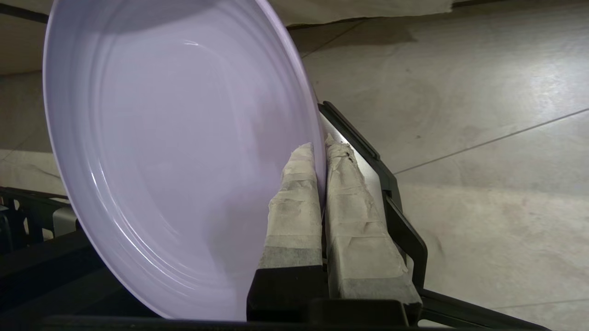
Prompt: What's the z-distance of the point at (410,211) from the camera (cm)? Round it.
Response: 65 cm.

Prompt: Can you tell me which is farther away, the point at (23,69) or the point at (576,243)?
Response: The point at (23,69).

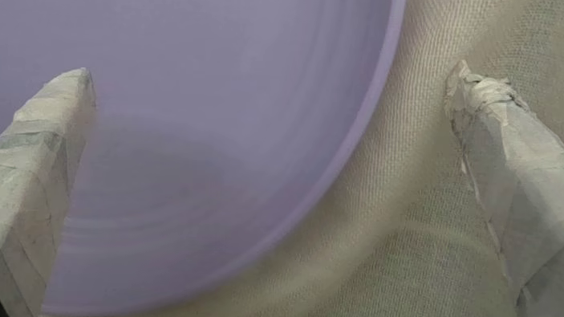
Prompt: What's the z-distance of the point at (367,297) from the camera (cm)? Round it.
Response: 17 cm.

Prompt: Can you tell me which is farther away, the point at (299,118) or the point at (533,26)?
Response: The point at (299,118).

